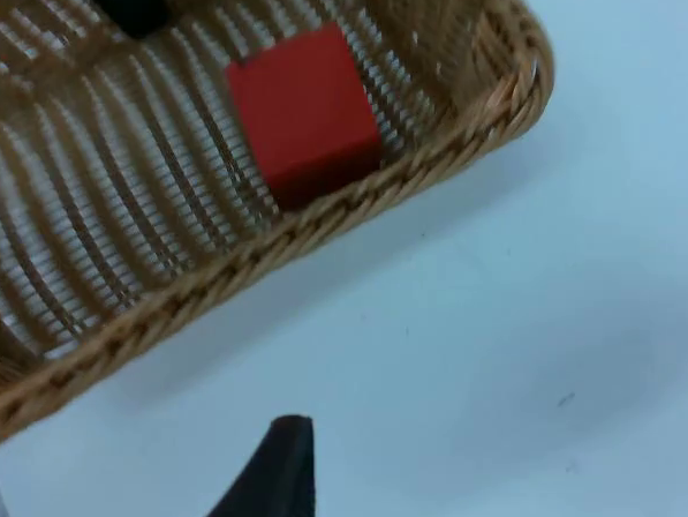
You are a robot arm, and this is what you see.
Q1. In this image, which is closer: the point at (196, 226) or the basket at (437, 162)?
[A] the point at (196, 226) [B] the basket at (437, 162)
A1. B

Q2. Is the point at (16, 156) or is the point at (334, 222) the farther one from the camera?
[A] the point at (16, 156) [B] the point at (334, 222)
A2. A

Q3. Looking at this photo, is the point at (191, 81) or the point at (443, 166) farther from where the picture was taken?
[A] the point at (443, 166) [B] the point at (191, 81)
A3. B

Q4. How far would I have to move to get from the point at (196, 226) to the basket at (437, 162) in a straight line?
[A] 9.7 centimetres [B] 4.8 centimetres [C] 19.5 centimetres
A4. C

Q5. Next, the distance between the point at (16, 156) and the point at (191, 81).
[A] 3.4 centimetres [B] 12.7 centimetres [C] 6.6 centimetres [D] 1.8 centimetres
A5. B

